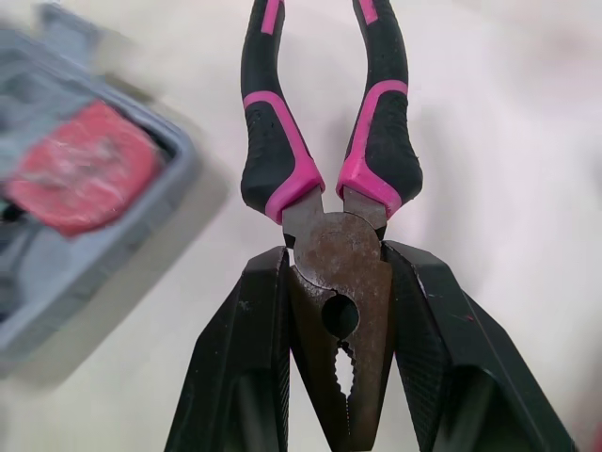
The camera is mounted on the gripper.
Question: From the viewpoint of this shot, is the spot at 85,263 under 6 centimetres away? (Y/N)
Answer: N.

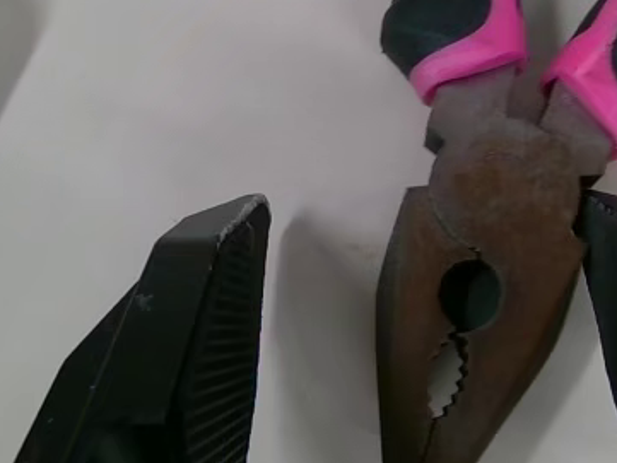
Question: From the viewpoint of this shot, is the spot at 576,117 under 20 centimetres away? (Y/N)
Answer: Y.

